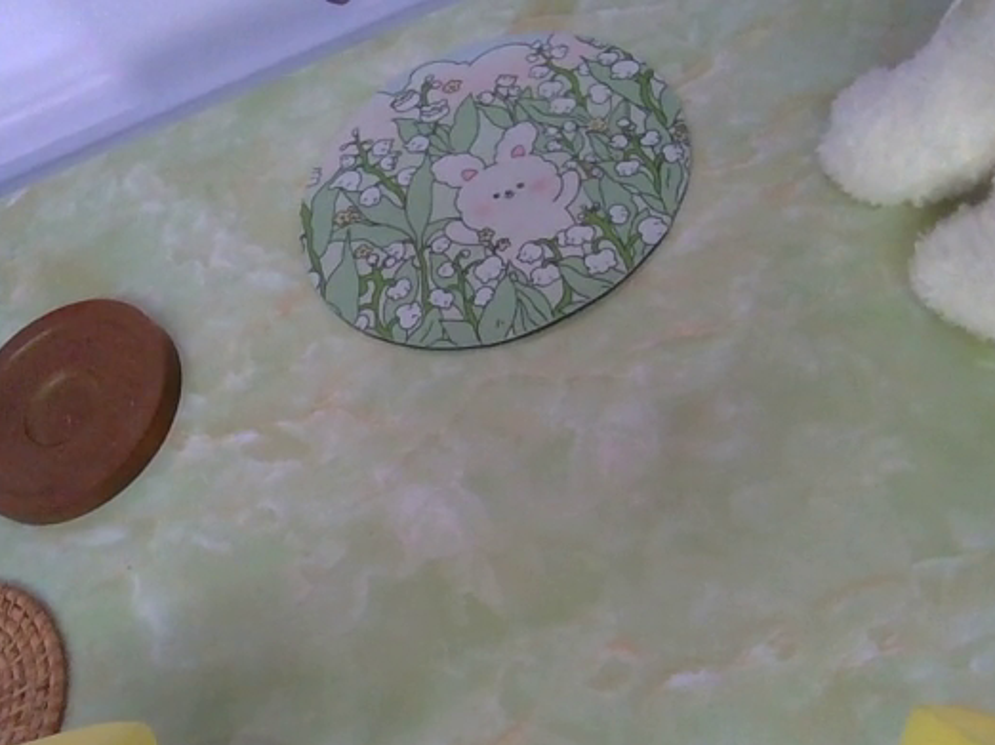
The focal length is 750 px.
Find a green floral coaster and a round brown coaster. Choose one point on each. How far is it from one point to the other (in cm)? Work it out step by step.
Green floral coaster: pixel (502, 185), depth ≈ 33.3 cm
Round brown coaster: pixel (71, 408), depth ≈ 33.1 cm
Difference in the image plane ≈ 21.8 cm
Depth difference = 33.3 − 33.1 = 0.2 cm
Straight-line distance = √(difference in the image plane² + depth difference²) = √(21.8² + 0.2²) = 21.8 cm
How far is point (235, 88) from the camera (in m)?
0.42
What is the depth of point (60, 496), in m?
0.31
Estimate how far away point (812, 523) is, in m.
0.24
